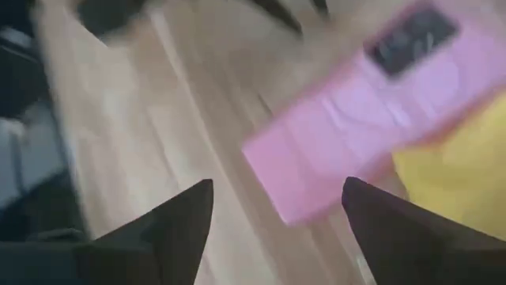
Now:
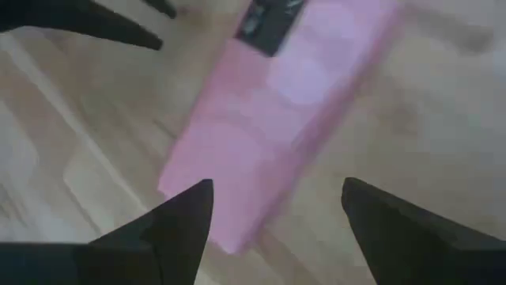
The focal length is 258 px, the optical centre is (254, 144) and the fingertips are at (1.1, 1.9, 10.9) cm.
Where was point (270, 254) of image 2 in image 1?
[321, 236]
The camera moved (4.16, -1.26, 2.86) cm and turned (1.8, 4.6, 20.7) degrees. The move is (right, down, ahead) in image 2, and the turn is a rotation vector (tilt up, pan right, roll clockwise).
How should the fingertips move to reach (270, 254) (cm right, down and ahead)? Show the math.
Match in image 1: (321, 236)
Lens distortion: small
Without the rotation = (321, 236) rotated by (-1.8, -4.6, -20.7) degrees = (329, 217)
Parallax in x = 329 - 270 = 59 px
Pixels from centre = 329 - 254 = 75 px
Depth = (focal length · move right - pixels from centre · move ahead) / parallax = (258 · 4.16 - 75 · 2.86) / 59 = (1073.28 - 214.5) / 59 = 858.78 / 59 = 14.6 cm
Right of the camera = (x - centre x) · depth / focal length = (270 - 254) · 14.6 / 258 = 0.9 cm
Down from the camera = (y - centre y) · depth / focal length = (254 - 144) · 14.6 / 258 = 6.2 cm
Offset = (right, down, depth) - fingertips = (0.9, 6.2, 14.6) - (1.1, 1.9, 10.9) = (-0.2, 4.3, 3.7) cm
Between the fingers? no
